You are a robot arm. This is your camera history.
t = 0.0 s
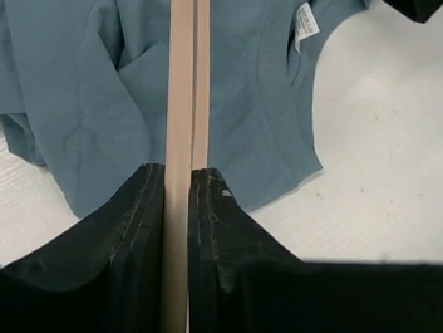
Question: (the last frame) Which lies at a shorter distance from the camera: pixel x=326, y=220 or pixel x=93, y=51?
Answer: pixel x=93, y=51

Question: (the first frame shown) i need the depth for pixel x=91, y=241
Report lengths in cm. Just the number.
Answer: 8.7

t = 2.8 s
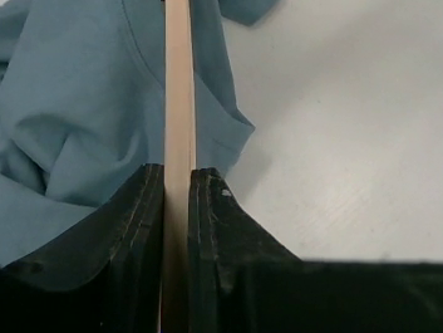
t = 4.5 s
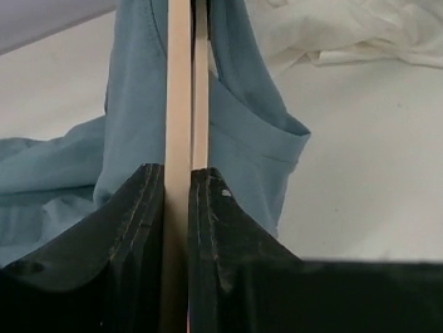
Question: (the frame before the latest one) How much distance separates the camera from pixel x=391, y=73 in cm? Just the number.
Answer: 44.2

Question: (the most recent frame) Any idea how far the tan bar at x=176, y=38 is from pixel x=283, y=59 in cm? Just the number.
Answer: 44.4

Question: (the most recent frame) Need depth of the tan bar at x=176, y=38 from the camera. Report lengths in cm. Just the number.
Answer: 14.2

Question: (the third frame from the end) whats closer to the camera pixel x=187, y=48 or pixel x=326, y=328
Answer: pixel x=326, y=328

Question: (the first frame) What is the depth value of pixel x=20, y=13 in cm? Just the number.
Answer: 31.6

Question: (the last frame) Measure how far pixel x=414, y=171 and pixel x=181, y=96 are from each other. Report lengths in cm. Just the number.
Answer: 39.3

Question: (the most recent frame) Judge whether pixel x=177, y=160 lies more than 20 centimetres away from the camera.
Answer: No

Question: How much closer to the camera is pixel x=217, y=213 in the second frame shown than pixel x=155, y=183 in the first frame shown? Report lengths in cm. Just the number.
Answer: 2.1

